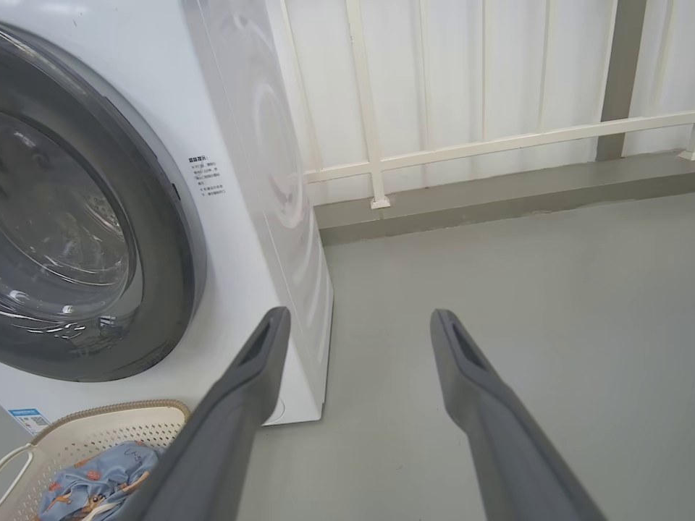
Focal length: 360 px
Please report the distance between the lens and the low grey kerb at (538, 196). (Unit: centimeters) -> 110.7 cm
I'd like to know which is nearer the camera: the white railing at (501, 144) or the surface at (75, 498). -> the surface at (75, 498)
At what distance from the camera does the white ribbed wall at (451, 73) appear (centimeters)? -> 109.1 cm
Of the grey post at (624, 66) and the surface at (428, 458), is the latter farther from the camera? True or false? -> false
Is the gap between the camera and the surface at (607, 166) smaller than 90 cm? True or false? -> false
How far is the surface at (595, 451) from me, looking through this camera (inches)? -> 18.7 in
